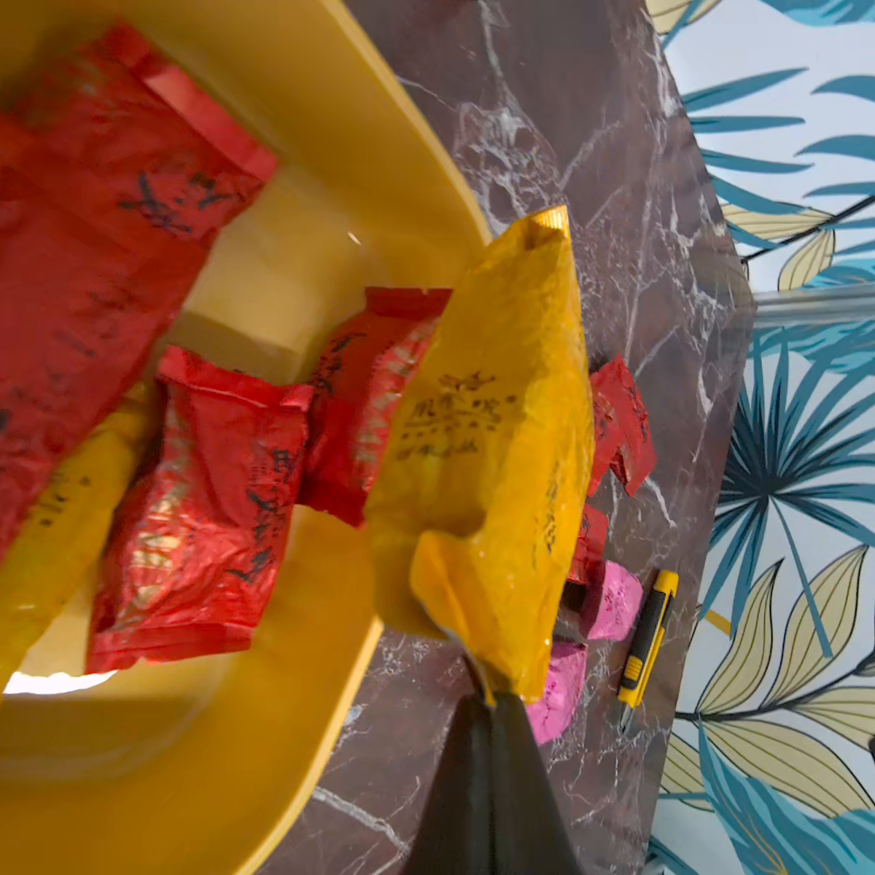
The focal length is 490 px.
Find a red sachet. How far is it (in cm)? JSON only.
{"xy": [193, 557], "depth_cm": 15.5}
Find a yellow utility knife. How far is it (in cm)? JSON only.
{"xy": [645, 642], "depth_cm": 48.7}
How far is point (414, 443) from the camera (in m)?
0.082
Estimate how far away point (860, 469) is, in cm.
62.9
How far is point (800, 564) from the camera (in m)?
0.632
